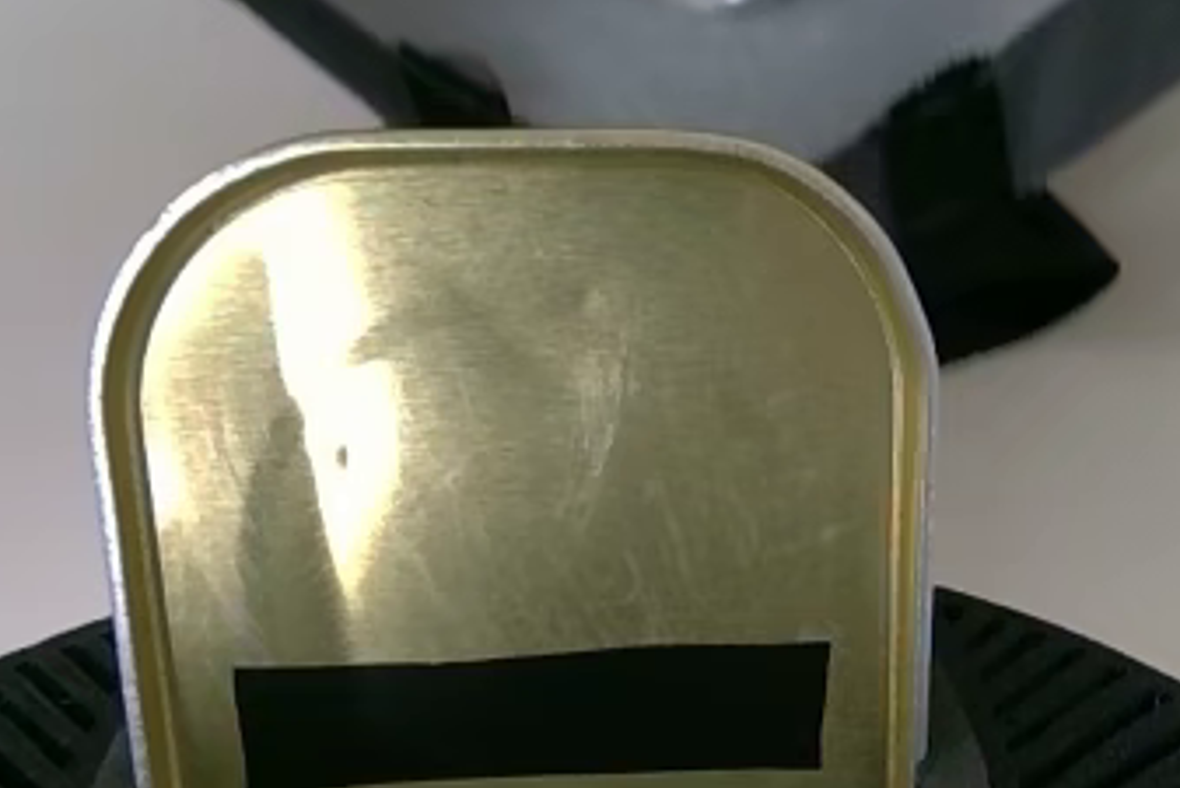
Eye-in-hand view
spatial distance the black strip at x=628, y=709 to the tin at x=509, y=446 ... 2.0 centimetres
est. length of the black strip at x=628, y=709 ... 4.0 centimetres
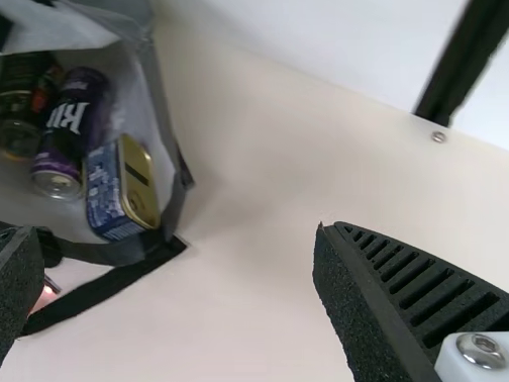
spatial distance the purple can at x=79, y=116 to the black strip at x=496, y=3 ... 39.2 centimetres
est. length of the tin at x=121, y=195 ... 9.4 centimetres
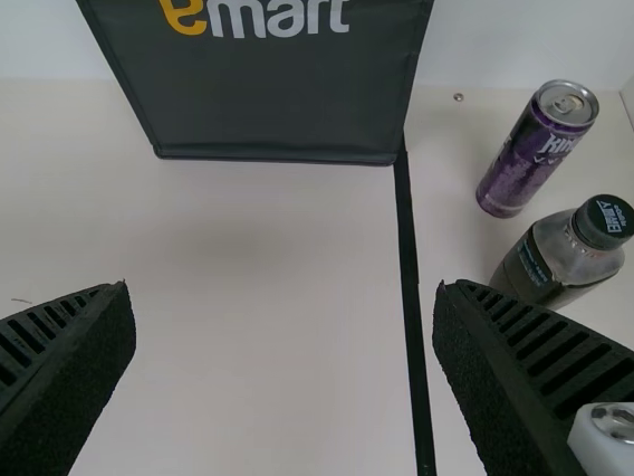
spatial distance the cap at x=606, y=221 to the bottle at x=568, y=251 ... 3.4 centimetres
est. length of the can at x=562, y=112 ... 15.6 centimetres
